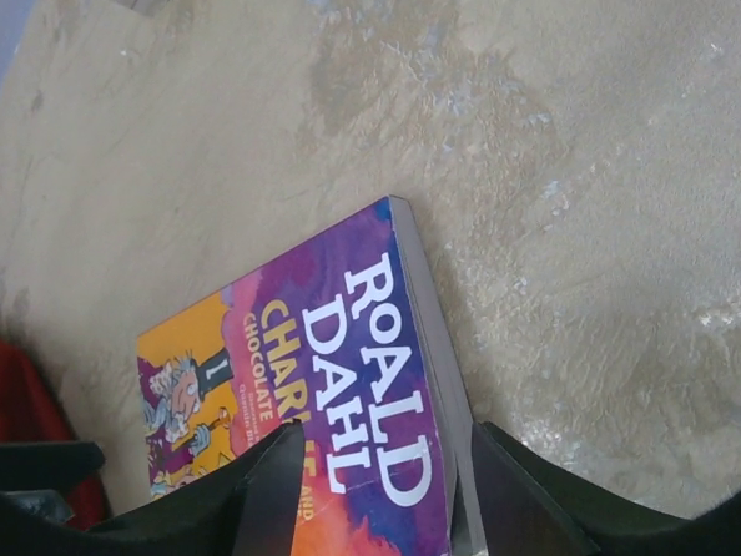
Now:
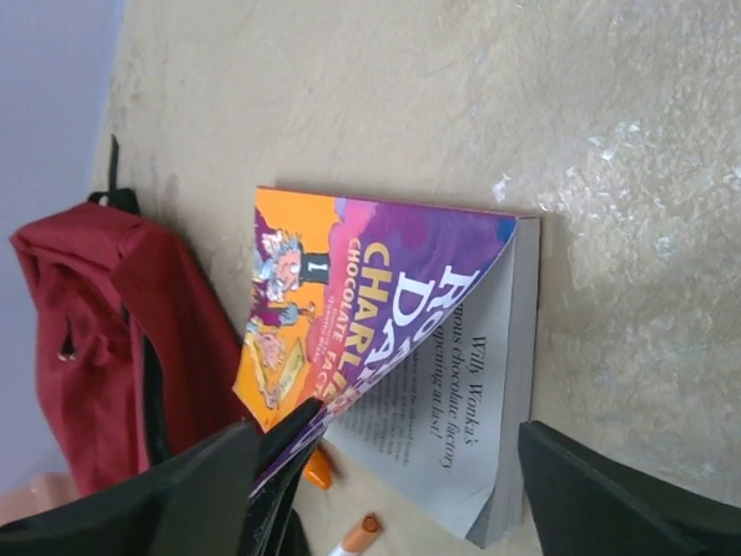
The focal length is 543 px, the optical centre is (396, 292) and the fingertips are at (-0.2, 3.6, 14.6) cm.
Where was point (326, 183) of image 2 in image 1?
[190, 295]
